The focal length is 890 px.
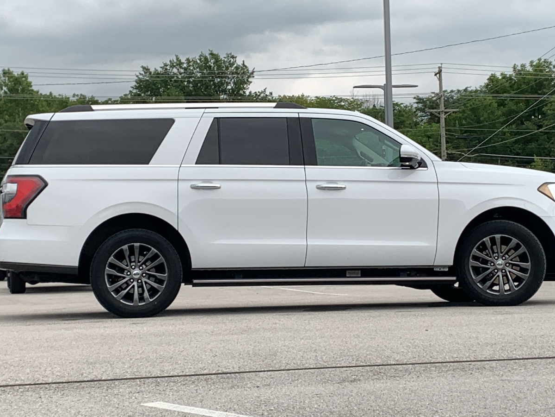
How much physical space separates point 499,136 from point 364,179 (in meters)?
68.9

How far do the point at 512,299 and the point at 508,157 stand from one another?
2682 inches

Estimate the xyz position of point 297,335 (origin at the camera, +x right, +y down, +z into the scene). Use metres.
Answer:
(0.15, 0.96, 6.71)

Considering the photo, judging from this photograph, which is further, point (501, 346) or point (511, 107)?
point (511, 107)

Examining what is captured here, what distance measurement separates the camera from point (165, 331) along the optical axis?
7087 millimetres

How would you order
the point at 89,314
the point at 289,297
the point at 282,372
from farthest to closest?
the point at 289,297, the point at 89,314, the point at 282,372

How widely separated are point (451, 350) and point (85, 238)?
376cm

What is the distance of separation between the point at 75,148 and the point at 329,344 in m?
3.49

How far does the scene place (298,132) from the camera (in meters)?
8.58

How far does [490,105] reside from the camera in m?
75.3

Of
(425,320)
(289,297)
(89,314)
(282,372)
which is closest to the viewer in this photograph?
(282,372)

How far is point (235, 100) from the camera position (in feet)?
244

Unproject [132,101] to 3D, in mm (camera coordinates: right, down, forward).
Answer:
(-12432, -9154, 76100)

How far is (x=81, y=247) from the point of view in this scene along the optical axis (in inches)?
321

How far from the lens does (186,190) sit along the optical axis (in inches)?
325

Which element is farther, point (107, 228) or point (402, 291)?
point (402, 291)

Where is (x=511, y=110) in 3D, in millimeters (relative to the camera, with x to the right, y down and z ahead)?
(19872, -8315, 75106)

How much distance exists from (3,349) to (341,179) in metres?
3.55

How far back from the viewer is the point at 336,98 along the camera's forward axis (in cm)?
7942

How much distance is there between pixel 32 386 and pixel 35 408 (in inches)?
20.7

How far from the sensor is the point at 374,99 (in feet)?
241

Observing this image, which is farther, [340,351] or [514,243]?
[514,243]

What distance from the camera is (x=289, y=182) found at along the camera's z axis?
8374 millimetres
